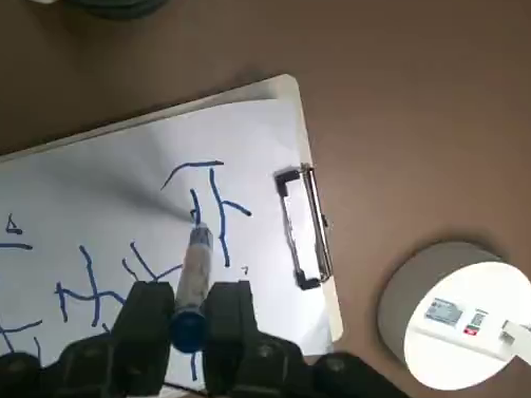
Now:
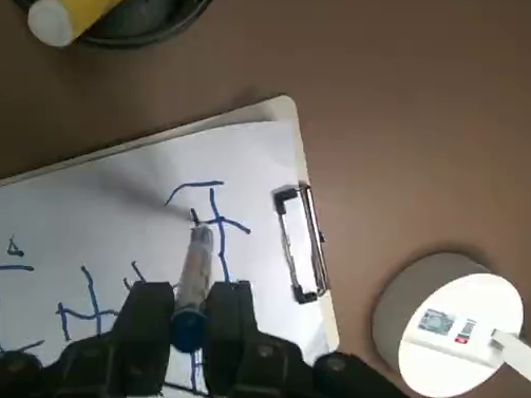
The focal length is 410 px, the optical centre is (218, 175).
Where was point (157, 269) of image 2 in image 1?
[156, 251]
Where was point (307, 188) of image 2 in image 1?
[310, 170]
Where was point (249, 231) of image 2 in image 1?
[250, 214]
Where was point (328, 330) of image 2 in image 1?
[332, 318]
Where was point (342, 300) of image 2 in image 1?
[346, 287]
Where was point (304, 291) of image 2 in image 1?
[307, 277]
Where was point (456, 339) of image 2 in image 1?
[465, 330]
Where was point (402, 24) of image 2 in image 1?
[409, 1]
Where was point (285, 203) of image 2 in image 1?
[287, 185]
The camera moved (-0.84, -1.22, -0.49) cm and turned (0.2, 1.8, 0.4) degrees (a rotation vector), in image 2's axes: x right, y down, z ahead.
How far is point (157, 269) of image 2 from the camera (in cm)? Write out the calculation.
In image 1: (156, 251)
Lens distortion: small
Corrected for the turn = (156, 251) rotated by (-0.2, -1.8, -0.4) degrees = (143, 253)
Disparity in y = 253 − 269 = -16 px
Pixels from centre = 253 − 175 = 78 px
Depth = (focal length × move down − pixels from centre × move ahead) ÷ disparity = (410 × (-1.22) − 78 × (-0.49)) ÷ (-16) = (-500.2 − (-38.22)) ÷ (-16) = -461.98 ÷ (-16) = 28.9 cm
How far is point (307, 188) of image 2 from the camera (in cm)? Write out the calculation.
In image 1: (310, 170)
Lens distortion: small
Corrected for the turn = (310, 170) rotated by (-0.2, -1.8, -0.4) degrees = (297, 171)
Disparity in y = 171 − 188 = -17 px
Pixels from centre = 171 − 175 = -4 px
Depth = (focal length × move down − pixels from centre × move ahead) ÷ disparity = (410 × (-1.22) − (-4) × (-0.49)) ÷ (-17) = (-500.2 − 1.96) ÷ (-17) = -502.16 ÷ (-17) = 29.5 cm
